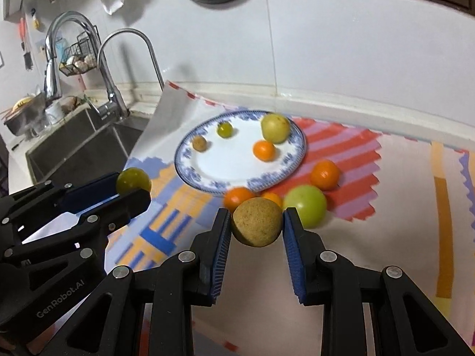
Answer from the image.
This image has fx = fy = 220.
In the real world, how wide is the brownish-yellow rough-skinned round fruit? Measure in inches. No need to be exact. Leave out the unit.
1
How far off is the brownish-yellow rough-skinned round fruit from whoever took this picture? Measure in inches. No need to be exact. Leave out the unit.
4
